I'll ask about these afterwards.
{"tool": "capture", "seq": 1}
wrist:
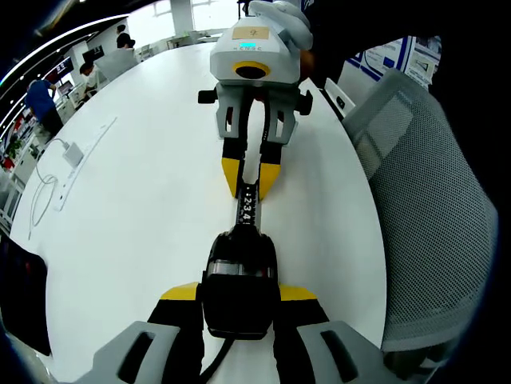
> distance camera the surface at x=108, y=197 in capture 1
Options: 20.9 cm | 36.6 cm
20.9 cm
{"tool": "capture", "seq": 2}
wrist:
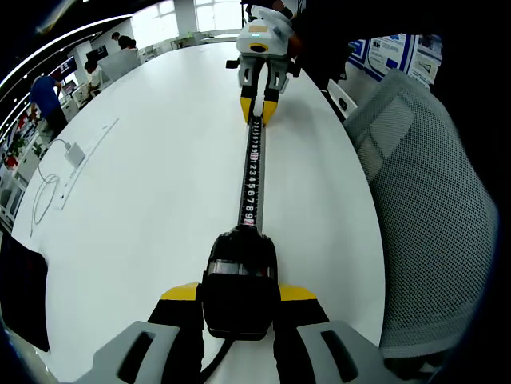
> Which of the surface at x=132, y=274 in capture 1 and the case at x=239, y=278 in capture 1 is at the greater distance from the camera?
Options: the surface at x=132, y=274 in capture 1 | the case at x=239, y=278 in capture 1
the surface at x=132, y=274 in capture 1
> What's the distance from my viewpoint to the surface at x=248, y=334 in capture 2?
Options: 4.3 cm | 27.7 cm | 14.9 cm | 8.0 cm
8.0 cm
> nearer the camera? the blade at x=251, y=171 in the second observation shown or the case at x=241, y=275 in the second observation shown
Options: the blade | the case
the case
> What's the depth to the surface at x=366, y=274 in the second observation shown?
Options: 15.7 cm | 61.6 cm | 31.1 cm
15.7 cm
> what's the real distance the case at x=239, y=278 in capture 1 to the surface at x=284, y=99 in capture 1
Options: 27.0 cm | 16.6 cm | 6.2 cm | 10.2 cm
16.6 cm
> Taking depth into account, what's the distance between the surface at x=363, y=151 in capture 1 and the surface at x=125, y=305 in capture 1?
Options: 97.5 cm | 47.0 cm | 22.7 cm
47.0 cm
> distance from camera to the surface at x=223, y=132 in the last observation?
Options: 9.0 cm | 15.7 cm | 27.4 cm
27.4 cm
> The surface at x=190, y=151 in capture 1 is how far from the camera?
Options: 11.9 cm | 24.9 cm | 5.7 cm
24.9 cm
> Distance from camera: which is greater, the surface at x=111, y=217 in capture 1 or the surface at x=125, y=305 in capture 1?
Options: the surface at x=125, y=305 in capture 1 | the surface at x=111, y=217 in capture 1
the surface at x=111, y=217 in capture 1
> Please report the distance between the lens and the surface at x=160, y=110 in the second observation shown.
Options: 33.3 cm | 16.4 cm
33.3 cm
